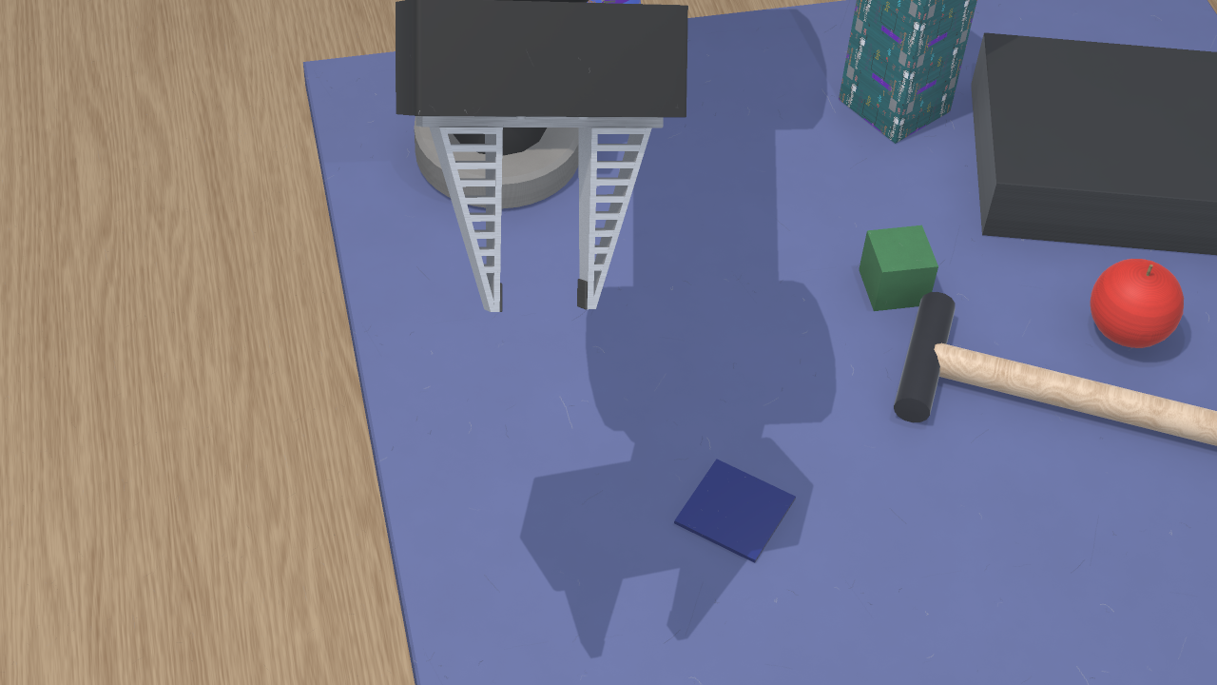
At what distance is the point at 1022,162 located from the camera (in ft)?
4.889

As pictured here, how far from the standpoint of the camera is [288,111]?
2.617 meters

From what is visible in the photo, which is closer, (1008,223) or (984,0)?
(1008,223)

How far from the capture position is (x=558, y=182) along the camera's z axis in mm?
1518

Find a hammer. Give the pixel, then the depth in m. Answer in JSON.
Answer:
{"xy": [1029, 382], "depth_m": 1.391}

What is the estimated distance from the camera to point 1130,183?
58.27 inches

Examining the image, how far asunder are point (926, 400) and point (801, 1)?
1.551m

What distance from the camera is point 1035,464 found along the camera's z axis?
4.493 feet

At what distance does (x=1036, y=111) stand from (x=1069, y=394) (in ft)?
0.874

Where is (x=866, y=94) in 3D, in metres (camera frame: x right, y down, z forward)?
(0.216, -0.207, 1.583)

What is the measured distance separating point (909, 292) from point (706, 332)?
159 millimetres

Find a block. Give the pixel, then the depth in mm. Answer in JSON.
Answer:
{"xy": [898, 267], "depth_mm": 1431}

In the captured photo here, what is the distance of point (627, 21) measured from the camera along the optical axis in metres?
0.995

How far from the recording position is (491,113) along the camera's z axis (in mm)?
978

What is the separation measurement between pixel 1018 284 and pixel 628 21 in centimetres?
59.4

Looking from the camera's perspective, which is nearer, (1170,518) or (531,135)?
(1170,518)

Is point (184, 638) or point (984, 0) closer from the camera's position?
point (984, 0)

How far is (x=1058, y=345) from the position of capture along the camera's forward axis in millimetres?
1445

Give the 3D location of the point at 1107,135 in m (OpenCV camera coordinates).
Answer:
(0.400, -0.166, 1.515)
